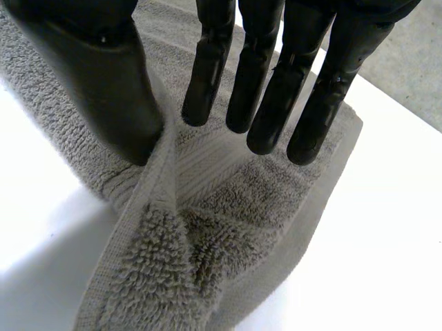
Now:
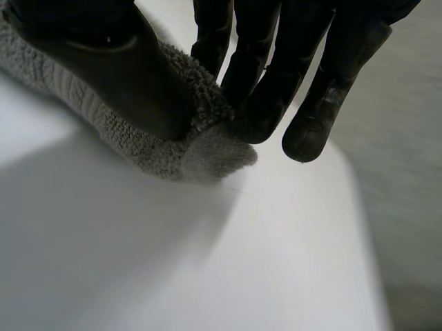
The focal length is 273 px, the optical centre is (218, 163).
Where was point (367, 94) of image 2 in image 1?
out of view
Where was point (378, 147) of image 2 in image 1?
out of view
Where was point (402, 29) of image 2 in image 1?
out of view
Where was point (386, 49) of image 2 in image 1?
out of view
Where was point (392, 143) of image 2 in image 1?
out of view
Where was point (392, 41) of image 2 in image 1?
out of view
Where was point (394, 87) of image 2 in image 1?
out of view
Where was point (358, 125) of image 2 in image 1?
out of view
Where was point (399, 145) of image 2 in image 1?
out of view
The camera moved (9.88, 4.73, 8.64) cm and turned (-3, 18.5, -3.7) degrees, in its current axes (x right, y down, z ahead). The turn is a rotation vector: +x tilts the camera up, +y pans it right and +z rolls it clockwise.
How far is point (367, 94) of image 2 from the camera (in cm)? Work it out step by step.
In image 1: out of view, so can't triangulate
Depth by eye: about 53.1 cm
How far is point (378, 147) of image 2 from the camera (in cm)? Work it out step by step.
In image 1: out of view, so can't triangulate
Depth by eye: about 56.9 cm
